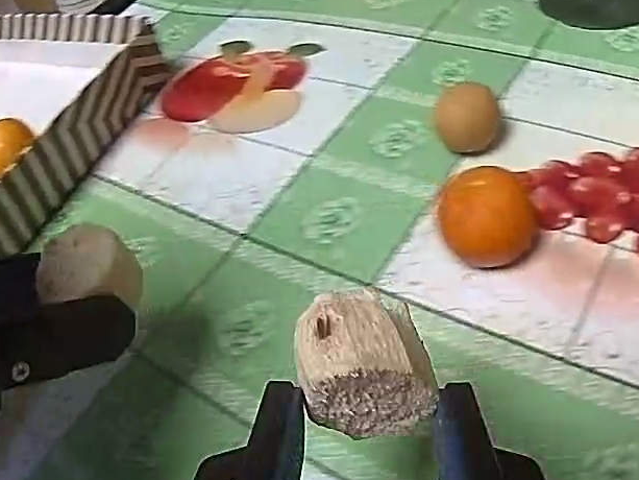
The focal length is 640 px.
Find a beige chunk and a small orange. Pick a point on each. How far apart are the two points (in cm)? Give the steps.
Beige chunk: pixel (361, 358), depth ≈ 10.9 cm
Small orange: pixel (489, 221), depth ≈ 18.8 cm
Difference across the image ≈ 4.5 cm
Depth difference = 18.8 − 10.9 = 7.9 cm
Total distance = √(difference across the image² + depth difference²) = √(4.5² + 7.9²) = 9.1 cm
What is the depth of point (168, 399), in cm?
19.3
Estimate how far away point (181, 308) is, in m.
0.219
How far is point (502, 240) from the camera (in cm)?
18.9
